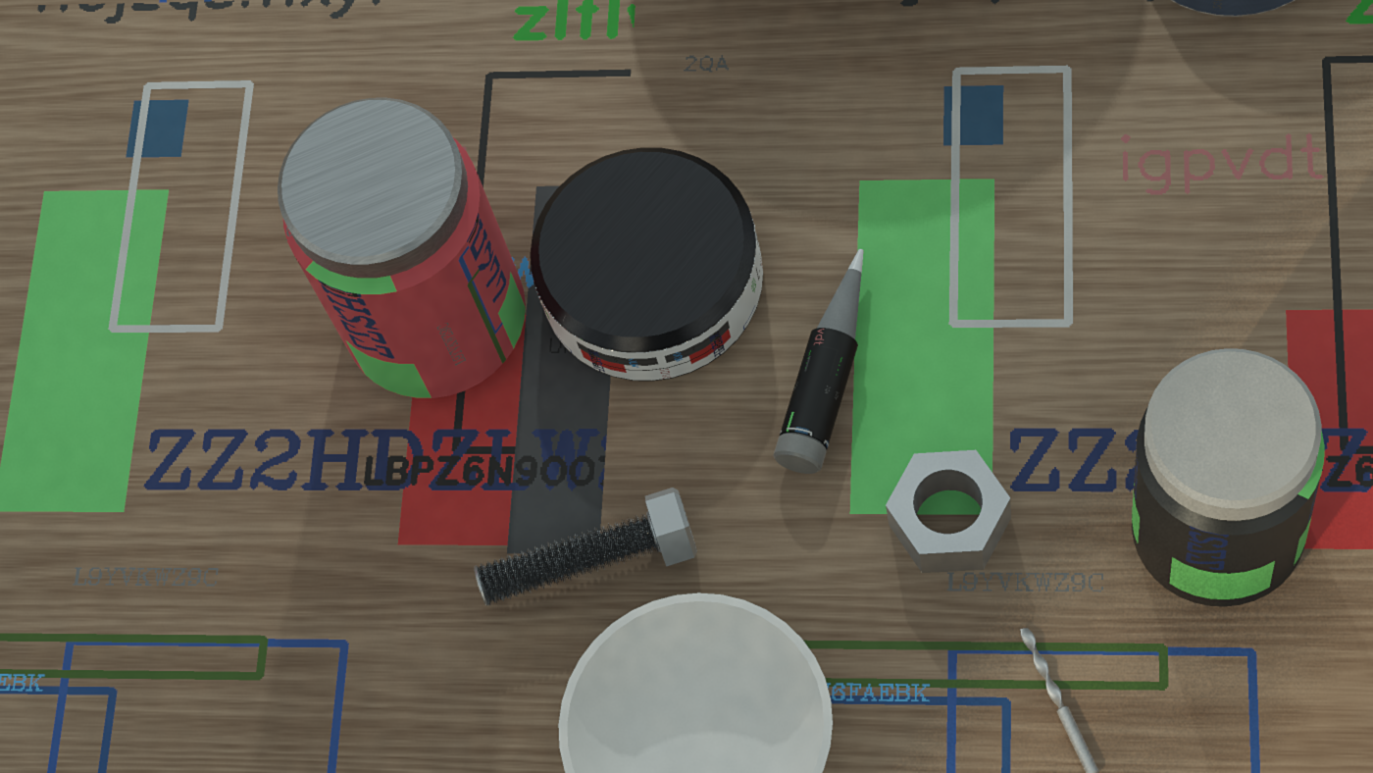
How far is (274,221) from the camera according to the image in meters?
1.095

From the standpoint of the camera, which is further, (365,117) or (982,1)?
(982,1)

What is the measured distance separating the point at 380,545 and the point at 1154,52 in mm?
353

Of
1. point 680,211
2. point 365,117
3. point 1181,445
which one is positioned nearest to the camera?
point 1181,445

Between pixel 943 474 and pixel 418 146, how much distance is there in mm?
221

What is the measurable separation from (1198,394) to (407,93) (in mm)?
364

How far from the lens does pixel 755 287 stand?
1.039 m

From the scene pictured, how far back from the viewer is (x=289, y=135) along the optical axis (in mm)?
1109

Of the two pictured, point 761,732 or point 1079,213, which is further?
point 1079,213

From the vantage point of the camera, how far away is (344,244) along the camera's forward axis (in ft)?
3.123

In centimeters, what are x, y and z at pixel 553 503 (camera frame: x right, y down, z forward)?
(-4.9, 4.4, 103.2)

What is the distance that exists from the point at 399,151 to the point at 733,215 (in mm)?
136

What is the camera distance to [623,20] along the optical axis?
1112mm

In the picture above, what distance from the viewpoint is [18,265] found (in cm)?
110.1

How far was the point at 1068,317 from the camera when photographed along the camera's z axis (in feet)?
3.399

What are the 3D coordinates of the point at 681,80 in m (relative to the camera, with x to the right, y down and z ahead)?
(-0.002, -0.121, 1.097)

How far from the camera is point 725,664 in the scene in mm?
992
